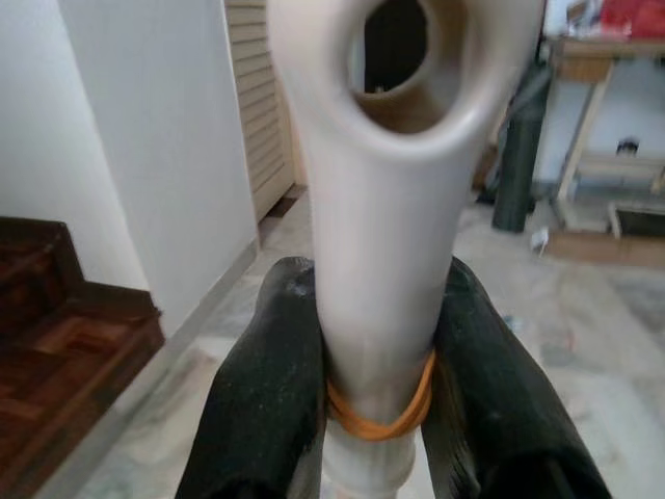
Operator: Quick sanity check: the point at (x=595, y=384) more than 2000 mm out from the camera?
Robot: No.
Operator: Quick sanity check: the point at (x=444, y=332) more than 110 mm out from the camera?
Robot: No.
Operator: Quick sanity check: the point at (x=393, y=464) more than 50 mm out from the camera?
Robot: Yes.
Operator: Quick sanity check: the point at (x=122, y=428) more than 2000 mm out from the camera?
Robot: No.
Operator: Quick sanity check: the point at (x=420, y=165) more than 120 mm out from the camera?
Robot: No.
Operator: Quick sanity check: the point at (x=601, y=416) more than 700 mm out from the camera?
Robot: Yes.
